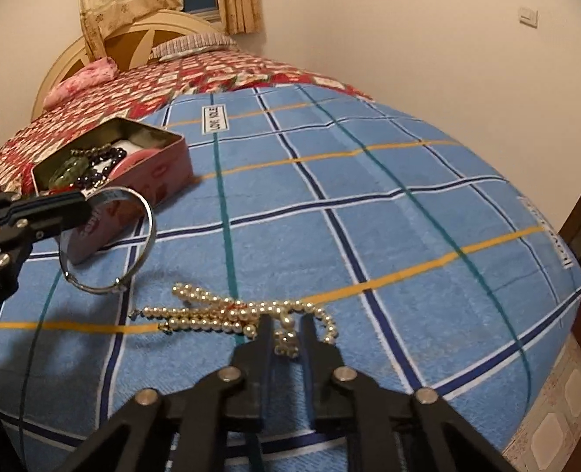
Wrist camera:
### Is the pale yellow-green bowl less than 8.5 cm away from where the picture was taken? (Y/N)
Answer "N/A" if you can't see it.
N/A

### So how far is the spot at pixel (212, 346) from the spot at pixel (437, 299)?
roughly 13.3 cm

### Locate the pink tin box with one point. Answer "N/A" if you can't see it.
(159, 172)

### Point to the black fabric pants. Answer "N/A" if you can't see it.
N/A

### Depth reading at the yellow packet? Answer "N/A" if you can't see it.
N/A

